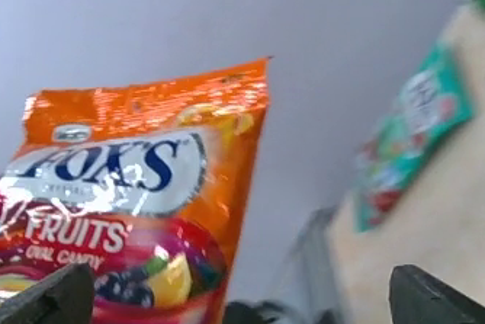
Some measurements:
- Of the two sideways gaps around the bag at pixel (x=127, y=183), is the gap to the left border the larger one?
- no
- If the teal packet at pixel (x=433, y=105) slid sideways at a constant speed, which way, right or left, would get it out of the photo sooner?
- right
